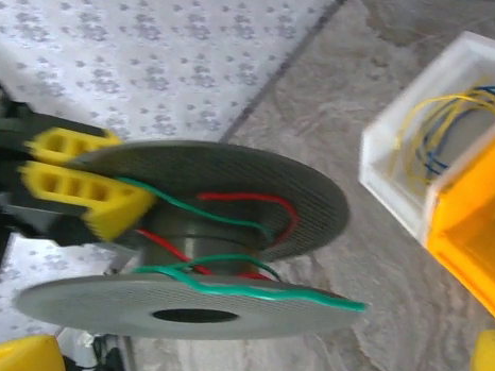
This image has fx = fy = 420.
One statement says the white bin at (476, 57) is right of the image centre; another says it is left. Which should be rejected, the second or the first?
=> the second
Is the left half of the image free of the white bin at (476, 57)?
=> yes
